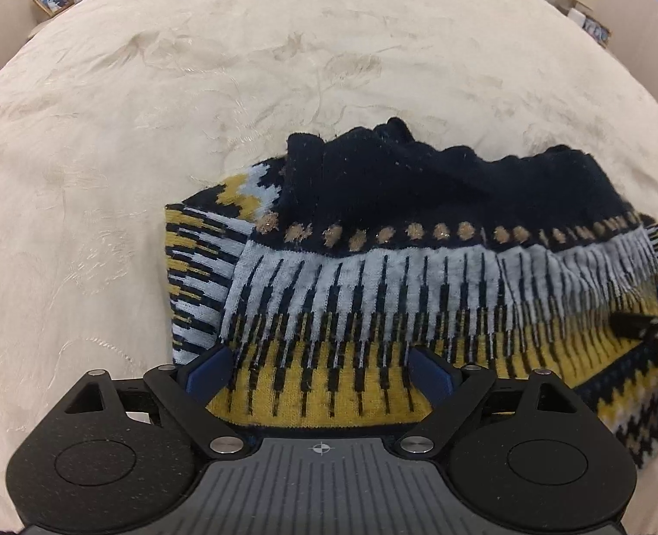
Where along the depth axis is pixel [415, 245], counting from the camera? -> 0.172 metres
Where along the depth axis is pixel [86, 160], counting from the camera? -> 0.181 metres
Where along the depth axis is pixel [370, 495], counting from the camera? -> 0.044 metres
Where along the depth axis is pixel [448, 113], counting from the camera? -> 0.241 metres
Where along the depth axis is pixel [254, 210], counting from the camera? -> 0.174 metres
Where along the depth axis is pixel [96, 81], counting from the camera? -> 0.221 metres
